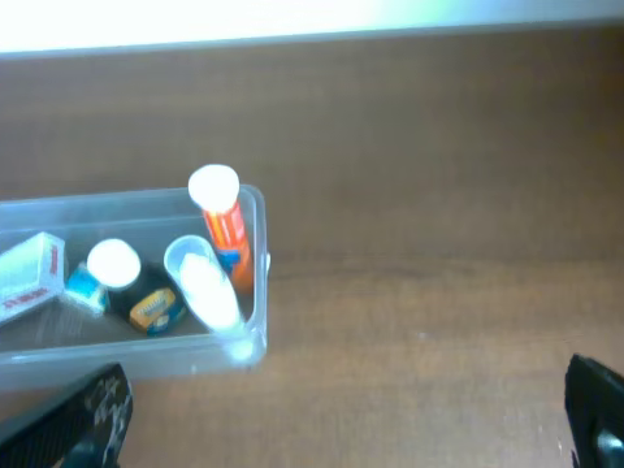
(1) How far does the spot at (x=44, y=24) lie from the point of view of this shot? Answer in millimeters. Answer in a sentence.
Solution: From the lens, the spot at (x=44, y=24) is about 598 millimeters away.
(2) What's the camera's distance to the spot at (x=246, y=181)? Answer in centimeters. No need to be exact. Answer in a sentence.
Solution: In camera coordinates, the spot at (x=246, y=181) has a depth of 48 centimeters.
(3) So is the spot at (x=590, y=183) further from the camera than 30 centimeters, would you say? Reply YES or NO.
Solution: YES
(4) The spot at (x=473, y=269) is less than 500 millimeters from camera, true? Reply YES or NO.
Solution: YES
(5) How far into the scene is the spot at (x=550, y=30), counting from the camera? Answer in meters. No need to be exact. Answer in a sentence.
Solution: The depth of the spot at (x=550, y=30) is 0.64 meters.
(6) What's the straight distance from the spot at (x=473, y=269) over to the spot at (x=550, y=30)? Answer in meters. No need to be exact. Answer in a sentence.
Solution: The real-world distance between the spot at (x=473, y=269) and the spot at (x=550, y=30) is approximately 0.47 meters.
